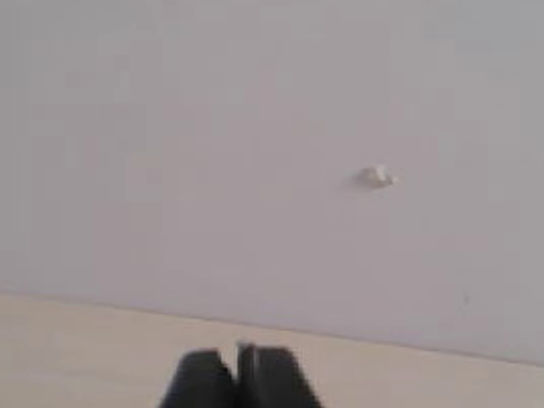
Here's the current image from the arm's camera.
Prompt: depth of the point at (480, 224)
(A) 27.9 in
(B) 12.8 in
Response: A

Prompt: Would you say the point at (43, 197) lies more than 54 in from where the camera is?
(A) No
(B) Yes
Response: A

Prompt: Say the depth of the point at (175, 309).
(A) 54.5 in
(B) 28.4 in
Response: B

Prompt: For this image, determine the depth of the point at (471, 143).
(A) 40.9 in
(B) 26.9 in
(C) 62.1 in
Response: B

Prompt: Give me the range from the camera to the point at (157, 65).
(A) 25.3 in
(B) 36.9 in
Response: A

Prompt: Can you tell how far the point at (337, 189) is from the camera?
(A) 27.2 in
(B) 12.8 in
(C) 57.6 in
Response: A

